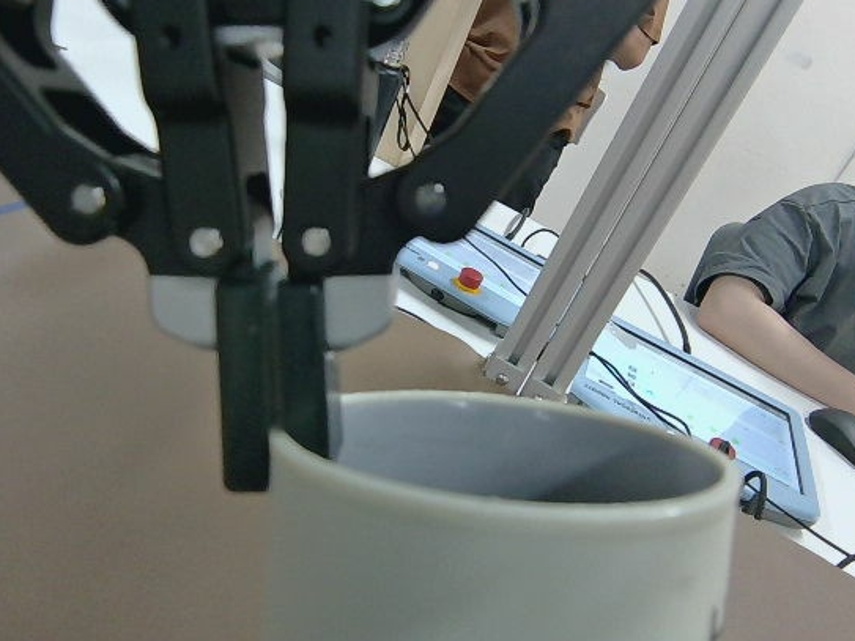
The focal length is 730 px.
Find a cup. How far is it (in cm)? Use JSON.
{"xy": [471, 517], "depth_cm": 9.1}
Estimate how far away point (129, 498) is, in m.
0.38
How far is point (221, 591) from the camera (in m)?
0.35
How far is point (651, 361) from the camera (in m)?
0.92
